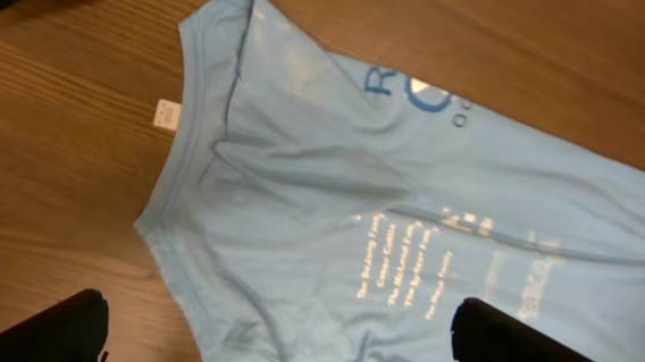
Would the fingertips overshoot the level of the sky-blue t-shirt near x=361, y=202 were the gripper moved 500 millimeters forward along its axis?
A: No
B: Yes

B

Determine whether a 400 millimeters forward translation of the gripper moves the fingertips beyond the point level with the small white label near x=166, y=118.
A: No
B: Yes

B

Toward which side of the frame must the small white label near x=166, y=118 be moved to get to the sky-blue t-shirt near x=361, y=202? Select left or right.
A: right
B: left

A

